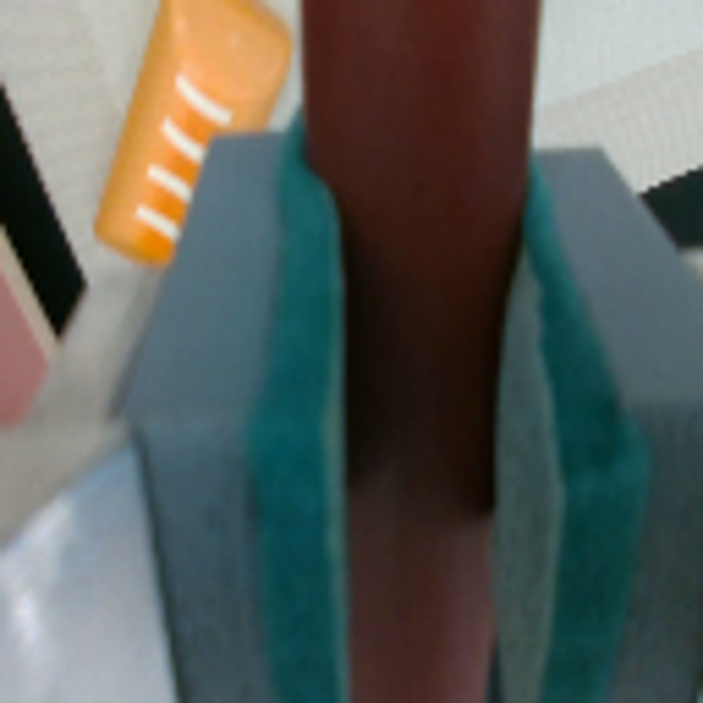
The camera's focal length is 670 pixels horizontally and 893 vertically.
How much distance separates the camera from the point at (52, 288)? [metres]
around 0.310 meters
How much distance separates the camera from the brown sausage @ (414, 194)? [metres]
around 0.065 meters
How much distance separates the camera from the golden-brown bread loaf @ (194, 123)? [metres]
around 0.269 meters
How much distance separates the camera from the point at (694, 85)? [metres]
around 0.274 meters
